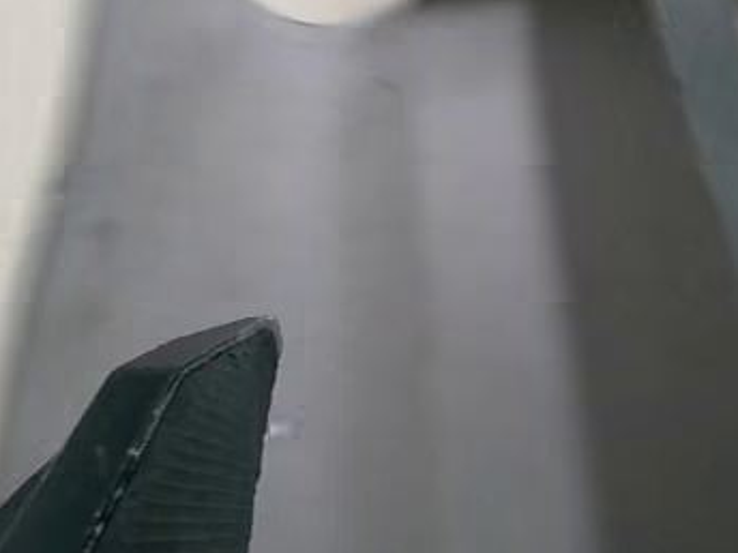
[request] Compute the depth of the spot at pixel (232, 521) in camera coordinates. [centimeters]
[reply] about 8.6 centimeters
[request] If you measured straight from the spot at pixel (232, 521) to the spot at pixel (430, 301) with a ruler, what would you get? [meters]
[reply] about 0.076 meters
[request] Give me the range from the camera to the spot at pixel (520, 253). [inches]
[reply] about 6.1 inches
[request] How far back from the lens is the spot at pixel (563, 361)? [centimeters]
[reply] about 14.2 centimeters
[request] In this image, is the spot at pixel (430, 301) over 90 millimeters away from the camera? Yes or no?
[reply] yes
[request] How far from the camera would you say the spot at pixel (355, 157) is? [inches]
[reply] about 6.9 inches
